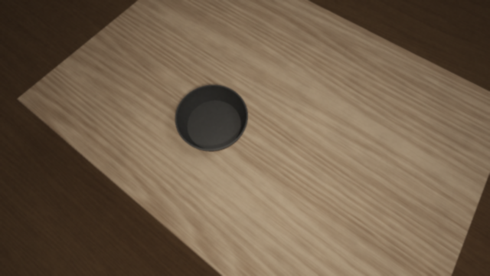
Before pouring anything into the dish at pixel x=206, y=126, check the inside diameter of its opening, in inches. 5.4
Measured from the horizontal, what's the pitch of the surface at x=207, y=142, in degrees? 0
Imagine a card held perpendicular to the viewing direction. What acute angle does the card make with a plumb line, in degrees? 69
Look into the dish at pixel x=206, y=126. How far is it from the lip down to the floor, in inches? 1.6
